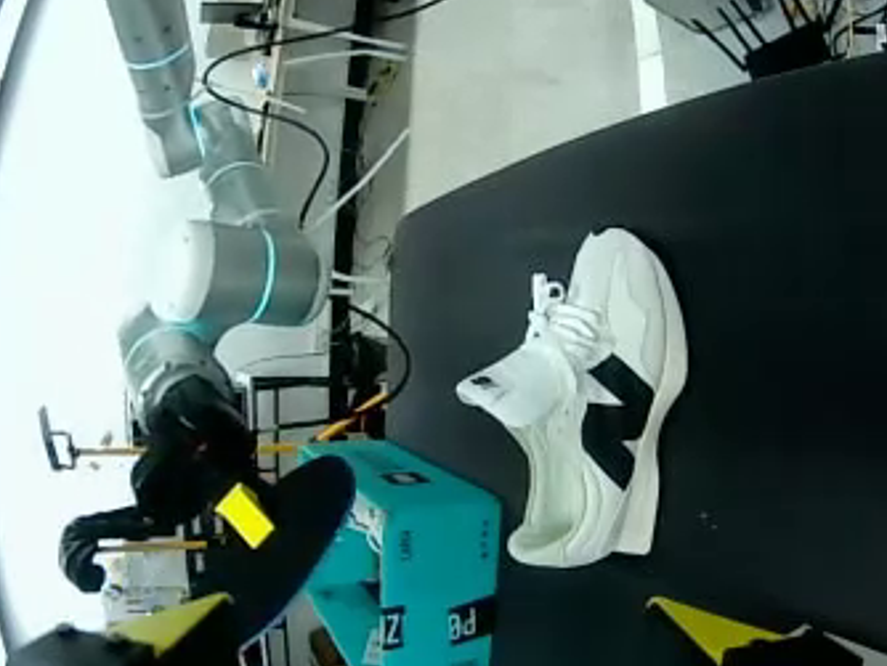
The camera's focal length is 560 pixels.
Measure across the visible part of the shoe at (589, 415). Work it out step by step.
Physical size ≈ 25.2 cm
Edge pixels: (544, 275), (635, 553)
Size in pixels = sqrt((635 - 544)^2 + (553 - 275)^2) = 293 px
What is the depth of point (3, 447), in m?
2.655
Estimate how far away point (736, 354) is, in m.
0.378
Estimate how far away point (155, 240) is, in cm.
292.9
